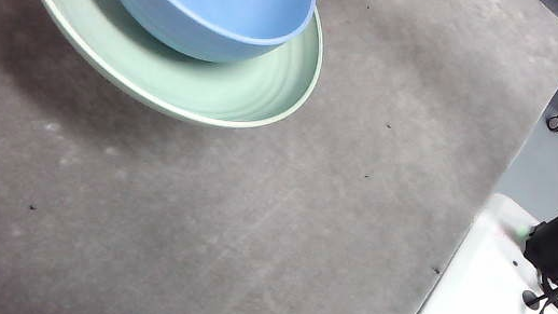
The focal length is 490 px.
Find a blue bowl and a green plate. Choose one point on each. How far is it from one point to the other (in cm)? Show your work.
Blue bowl: at (186, 19), depth ≈ 29.5 cm
Green plate: at (255, 92), depth ≈ 38.1 cm
Offset across the image ≈ 4.3 cm
Depth offset = 38.1 - 29.5 = 8.6 cm
Straight-line distance = √(offset across the image² + depth offset²) = √(4.3² + 8.6²) = 9.6 cm
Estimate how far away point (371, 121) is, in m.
0.503
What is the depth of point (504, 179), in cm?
54.4
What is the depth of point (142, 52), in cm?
35.2
